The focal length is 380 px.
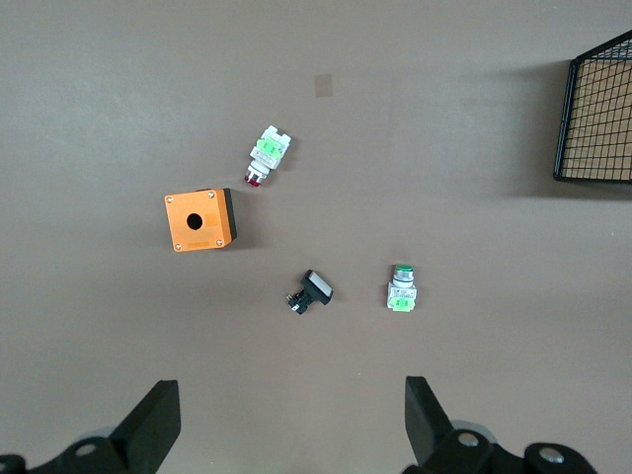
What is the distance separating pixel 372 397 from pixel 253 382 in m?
0.19

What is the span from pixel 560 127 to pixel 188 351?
63.8 cm

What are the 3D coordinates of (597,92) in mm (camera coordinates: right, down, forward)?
(364, -194, 495)

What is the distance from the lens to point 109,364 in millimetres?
626

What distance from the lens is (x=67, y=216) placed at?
0.58 meters

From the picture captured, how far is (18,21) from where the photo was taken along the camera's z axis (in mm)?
531

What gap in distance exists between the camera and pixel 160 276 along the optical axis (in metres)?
0.59

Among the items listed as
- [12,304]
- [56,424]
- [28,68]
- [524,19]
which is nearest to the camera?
[524,19]

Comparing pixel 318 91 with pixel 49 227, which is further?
pixel 49 227

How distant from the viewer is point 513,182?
53.2 cm

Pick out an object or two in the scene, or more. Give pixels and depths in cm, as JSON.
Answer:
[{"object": "red button", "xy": [269, 154], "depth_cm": 52.0}]

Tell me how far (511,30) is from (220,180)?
1.445 ft

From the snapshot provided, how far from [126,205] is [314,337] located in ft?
1.14

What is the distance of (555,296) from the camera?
0.56 meters

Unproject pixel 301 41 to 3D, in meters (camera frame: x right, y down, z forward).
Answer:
(-0.023, -0.269, 0.514)

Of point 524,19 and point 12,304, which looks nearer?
point 524,19

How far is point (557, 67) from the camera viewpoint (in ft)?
1.64

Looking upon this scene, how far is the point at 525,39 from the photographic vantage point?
0.50 metres
